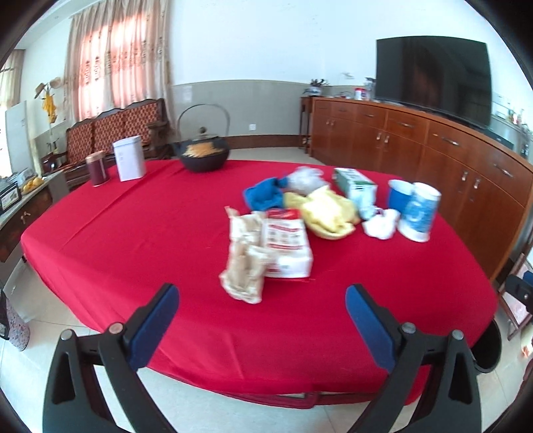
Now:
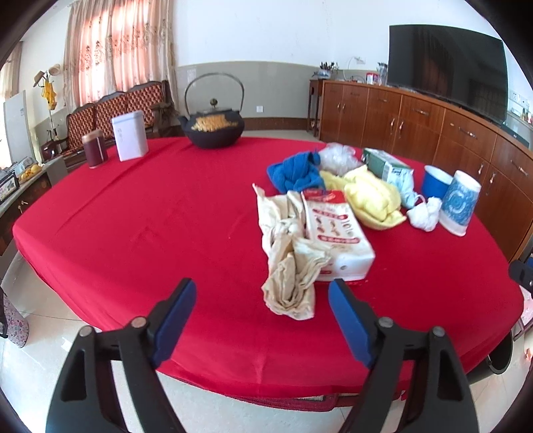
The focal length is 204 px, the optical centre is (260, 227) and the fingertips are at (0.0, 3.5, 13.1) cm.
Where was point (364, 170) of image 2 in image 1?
[324, 189]
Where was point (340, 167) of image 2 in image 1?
[307, 187]
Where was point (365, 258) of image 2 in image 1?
[303, 260]
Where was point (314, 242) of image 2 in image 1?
[262, 248]
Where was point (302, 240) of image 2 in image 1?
[253, 247]
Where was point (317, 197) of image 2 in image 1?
[277, 215]
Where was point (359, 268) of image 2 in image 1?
[300, 268]
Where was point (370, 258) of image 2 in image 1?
[307, 260]
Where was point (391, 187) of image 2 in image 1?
[346, 203]
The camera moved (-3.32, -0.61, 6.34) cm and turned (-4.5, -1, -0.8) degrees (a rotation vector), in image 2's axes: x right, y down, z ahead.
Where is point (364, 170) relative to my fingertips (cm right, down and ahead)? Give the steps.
Match in image 1: (324, 189)
Lens distortion: too large to triangulate
Estimated depth ~ 26.0 cm
Right of the camera ~ 15.1 cm
Down from the camera ~ -8.4 cm
From the fingertips = (right, down, depth) - fingertips = (15.1, -8.4, 26.0) - (0.0, 3.5, 13.1) = (15.1, -11.9, 12.9) cm
Would the fingertips close on that exact spot? no
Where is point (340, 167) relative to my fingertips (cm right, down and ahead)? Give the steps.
Match in image 1: (307, 187)
Lens distortion: too large to triangulate
Estimated depth ~ 30.1 cm
Right of the camera ~ 13.0 cm
Down from the camera ~ -9.8 cm
From the fingertips = (right, down, depth) - fingertips = (13.0, -9.8, 30.1) - (0.0, 3.5, 13.1) = (13.0, -13.3, 17.0) cm
Would the fingertips close on that exact spot? no
